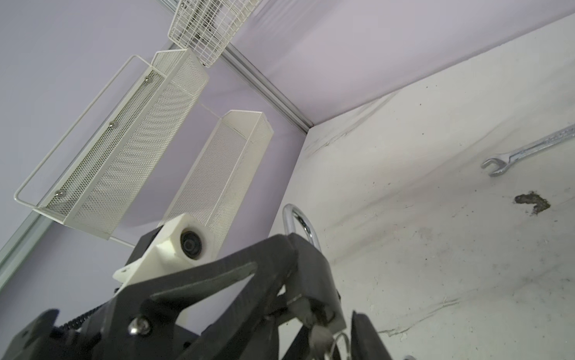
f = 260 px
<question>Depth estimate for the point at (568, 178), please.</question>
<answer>24.7 cm</answer>
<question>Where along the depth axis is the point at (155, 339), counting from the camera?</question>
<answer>10.3 cm</answer>
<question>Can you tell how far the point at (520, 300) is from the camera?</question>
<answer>23.4 cm</answer>
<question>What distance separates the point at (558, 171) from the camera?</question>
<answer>25.6 cm</answer>
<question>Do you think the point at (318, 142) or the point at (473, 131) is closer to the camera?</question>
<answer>the point at (473, 131)</answer>
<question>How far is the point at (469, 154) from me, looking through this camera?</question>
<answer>34.7 cm</answer>
